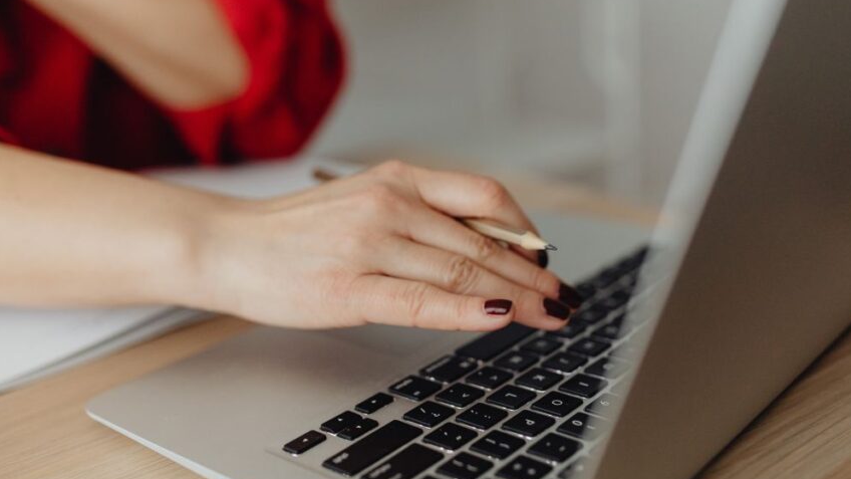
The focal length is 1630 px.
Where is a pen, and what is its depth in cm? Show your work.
Position in the image: (479, 225)
Edge pixels: (314, 172), (555, 248)
Apparent size = sqrt((555 - 314)^2 + (248 - 172)^2) = 253 px
True size ≈ 13.7 cm
Distance = focal length * true size / apparent size = 1630 * 13.7 / 253 = 88.3 cm
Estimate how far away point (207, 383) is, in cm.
88.3
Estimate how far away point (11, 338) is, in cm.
95.4
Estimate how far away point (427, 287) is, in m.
0.854
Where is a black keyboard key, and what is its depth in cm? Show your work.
Position in the image: (372, 448)
Edge pixels: (326, 468), (415, 426)
Apparent size = sqrt((415 - 326)^2 + (468 - 426)^2) = 98 px
True size ≈ 4.7 cm
Distance = focal length * true size / apparent size = 1630 * 4.7 / 98 = 78.2 cm
